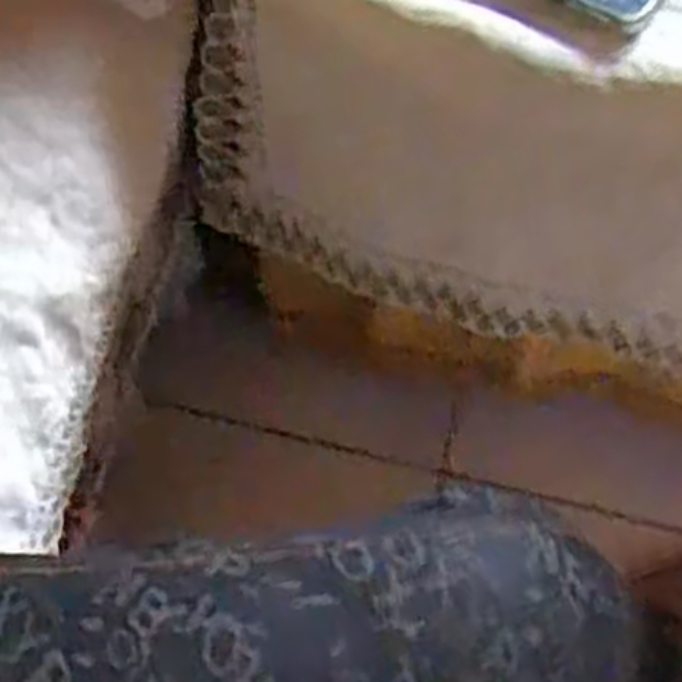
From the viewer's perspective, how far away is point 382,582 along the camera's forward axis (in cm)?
39.3

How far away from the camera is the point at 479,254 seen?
24.03 inches

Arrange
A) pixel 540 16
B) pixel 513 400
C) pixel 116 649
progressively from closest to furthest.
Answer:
pixel 116 649, pixel 540 16, pixel 513 400

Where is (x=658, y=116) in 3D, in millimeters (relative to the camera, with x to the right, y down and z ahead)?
(147, -104, 524)

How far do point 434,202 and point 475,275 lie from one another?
0.149ft

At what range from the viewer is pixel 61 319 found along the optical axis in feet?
1.787

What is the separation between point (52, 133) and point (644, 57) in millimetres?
282

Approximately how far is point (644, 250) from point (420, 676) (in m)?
0.282

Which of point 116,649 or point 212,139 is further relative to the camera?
point 212,139

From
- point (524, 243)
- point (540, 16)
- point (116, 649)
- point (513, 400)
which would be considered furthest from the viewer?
point (513, 400)

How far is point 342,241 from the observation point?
0.642 m

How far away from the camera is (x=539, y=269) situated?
0.603m

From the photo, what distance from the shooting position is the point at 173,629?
1.232 feet

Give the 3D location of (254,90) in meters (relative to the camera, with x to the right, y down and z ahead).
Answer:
(-0.046, -0.132, 0.598)

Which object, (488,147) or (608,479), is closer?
(488,147)

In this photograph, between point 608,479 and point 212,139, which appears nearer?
point 212,139

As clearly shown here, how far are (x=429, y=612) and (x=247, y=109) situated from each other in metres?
0.319

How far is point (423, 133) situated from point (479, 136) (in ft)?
0.104

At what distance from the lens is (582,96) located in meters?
0.529

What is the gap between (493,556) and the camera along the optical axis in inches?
15.73

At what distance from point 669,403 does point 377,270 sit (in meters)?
0.249

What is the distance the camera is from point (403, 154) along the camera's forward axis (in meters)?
0.593

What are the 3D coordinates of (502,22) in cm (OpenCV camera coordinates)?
(7.5, -14.8, 52.2)
